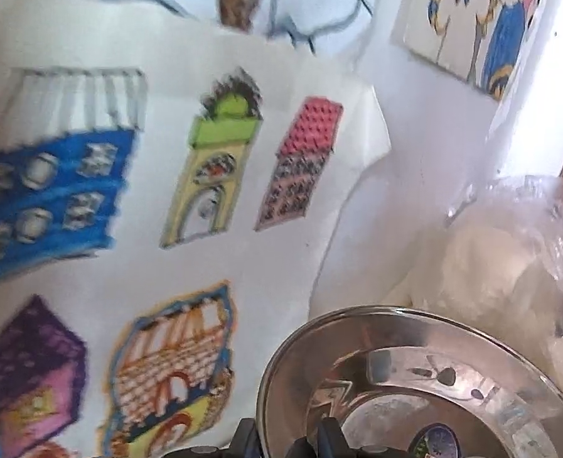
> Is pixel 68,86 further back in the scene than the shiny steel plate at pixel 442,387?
no
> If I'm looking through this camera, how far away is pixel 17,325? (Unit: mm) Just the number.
129
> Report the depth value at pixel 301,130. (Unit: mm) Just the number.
200
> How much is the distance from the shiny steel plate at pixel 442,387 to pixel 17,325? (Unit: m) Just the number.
0.176
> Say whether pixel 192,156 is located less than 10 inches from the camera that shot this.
yes
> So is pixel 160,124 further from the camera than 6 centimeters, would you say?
yes
